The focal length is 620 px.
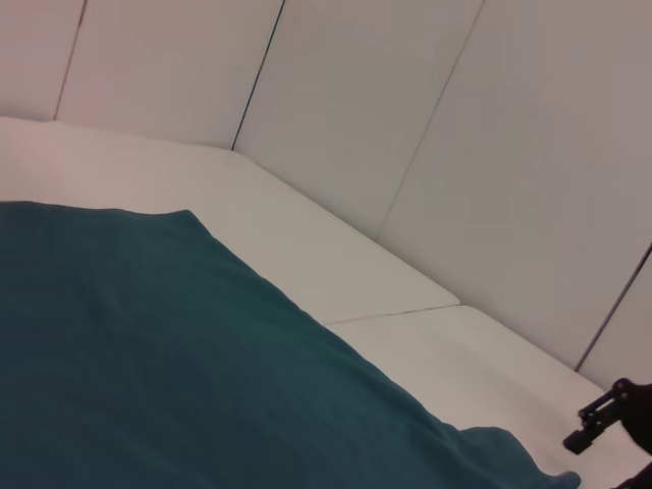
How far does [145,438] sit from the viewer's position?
15.92 inches

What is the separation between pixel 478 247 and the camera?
941 mm

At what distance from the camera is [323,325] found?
0.670 meters

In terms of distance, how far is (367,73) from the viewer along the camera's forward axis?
3.511 feet

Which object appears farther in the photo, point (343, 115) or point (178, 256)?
point (343, 115)

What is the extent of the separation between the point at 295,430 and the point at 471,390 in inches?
10.32

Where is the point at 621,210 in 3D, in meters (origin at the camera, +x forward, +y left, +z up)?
(0.804, -0.388, 0.048)

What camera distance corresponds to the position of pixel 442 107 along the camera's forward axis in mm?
975

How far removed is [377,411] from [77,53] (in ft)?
2.420

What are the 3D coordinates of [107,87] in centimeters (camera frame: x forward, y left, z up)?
(102.3, 34.6, 26.3)

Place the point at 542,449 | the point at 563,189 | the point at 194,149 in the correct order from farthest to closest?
the point at 194,149 → the point at 563,189 → the point at 542,449

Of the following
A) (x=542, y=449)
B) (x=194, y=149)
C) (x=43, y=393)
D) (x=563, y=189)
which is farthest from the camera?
(x=194, y=149)

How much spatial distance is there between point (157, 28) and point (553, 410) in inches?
32.71

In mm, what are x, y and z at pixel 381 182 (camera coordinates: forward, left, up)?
(1058, -106, 111)

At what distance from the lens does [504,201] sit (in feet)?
2.985

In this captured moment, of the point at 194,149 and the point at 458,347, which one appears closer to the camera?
the point at 458,347

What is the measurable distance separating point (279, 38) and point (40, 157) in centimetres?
56.3

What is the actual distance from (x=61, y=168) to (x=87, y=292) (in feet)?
1.065

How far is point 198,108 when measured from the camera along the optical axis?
117.7cm

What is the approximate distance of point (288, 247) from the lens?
86.4 centimetres

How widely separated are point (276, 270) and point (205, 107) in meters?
0.543

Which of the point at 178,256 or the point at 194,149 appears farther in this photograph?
the point at 194,149

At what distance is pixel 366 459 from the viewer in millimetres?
470
